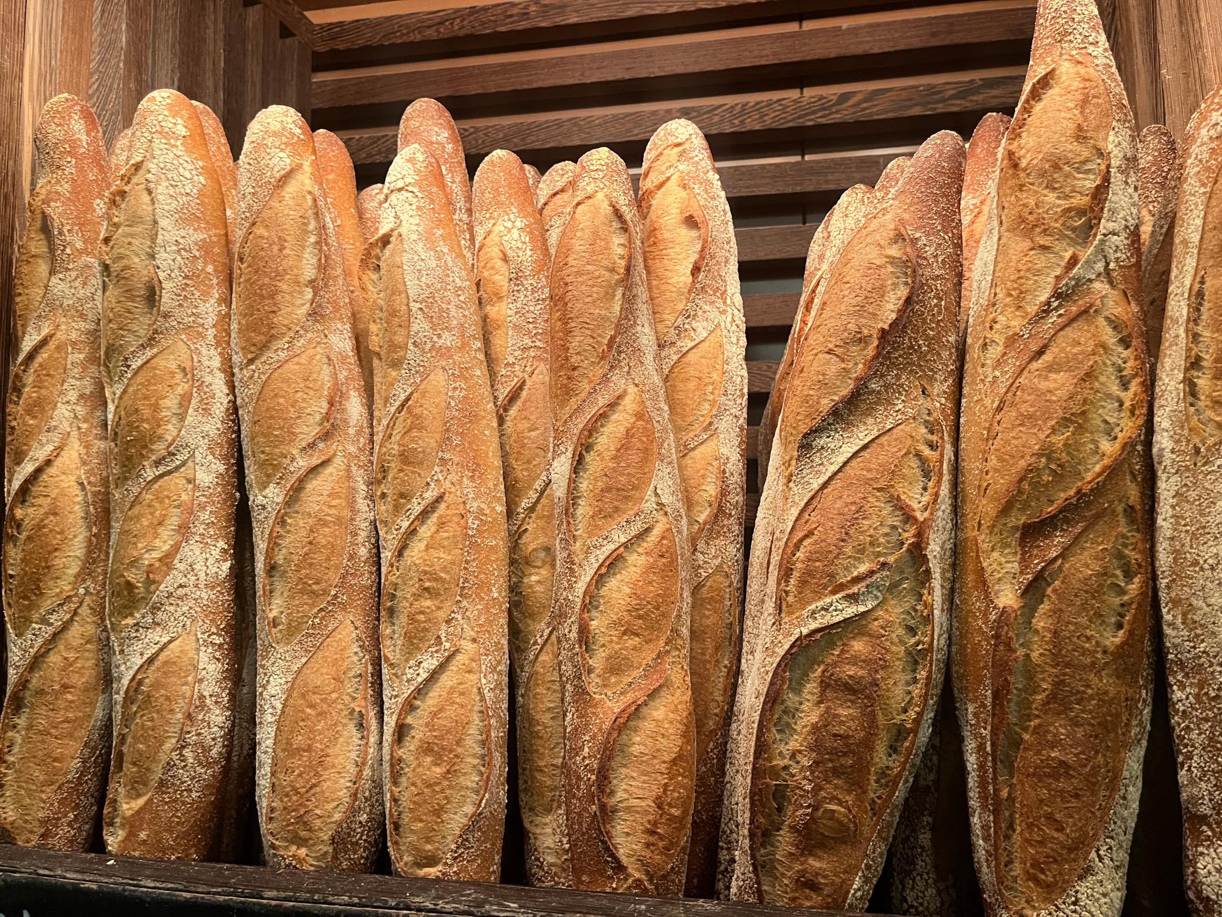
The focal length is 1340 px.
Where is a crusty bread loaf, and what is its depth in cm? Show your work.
Pixel: (701, 431)
Opposite edges: (690, 126), (708, 896)
Apparent size = √((708 − 690)² + (896 − 126)²) = 770 px
Physical size ≈ 48.0 cm
Distance from the camera = focal length × physical size ÷ apparent size = 1340 × 48.0 ÷ 770 = 83.5 cm
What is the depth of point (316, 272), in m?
0.84
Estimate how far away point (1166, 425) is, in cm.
69.4
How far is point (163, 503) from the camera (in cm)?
82.1
